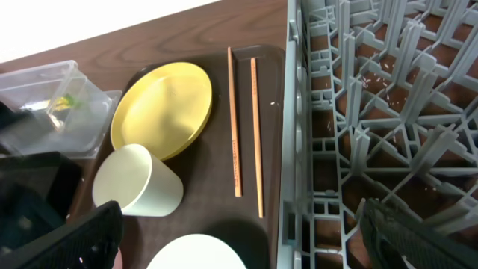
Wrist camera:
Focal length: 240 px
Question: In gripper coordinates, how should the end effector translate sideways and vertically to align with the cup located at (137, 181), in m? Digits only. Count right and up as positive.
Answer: (-0.118, -0.098)

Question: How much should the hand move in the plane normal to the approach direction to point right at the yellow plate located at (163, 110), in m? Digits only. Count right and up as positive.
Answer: (-0.124, -0.062)

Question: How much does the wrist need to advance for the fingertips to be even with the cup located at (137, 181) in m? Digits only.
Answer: 0.161

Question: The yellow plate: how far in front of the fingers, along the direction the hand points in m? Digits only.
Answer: 0.308

